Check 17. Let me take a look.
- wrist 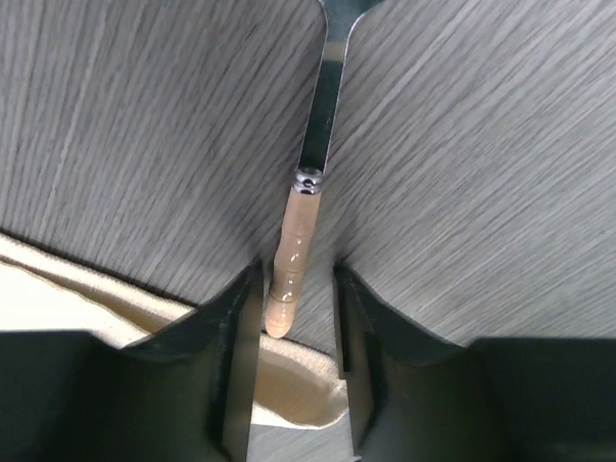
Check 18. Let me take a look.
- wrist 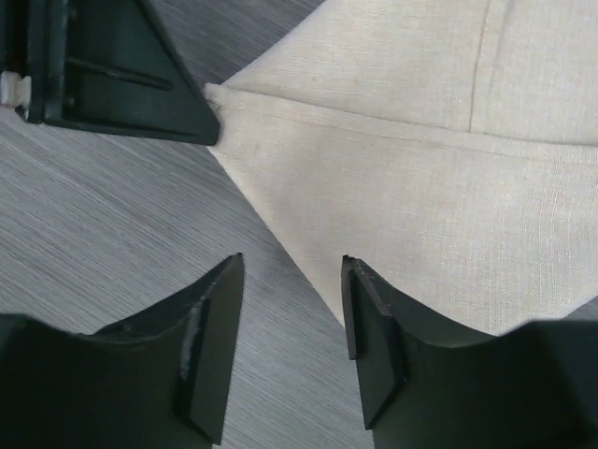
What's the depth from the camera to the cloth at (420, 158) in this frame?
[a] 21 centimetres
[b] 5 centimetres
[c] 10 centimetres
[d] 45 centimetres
[a] 21 centimetres
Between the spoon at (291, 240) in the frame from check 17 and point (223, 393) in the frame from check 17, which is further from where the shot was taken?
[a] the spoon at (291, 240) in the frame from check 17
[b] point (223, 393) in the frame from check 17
[a] the spoon at (291, 240) in the frame from check 17
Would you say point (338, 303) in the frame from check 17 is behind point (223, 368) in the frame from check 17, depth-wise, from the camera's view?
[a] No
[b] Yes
[b] Yes
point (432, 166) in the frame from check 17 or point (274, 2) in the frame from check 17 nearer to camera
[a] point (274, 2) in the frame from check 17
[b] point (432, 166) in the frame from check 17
[a] point (274, 2) in the frame from check 17
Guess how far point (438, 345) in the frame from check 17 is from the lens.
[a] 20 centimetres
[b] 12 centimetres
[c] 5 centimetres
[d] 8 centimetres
[d] 8 centimetres
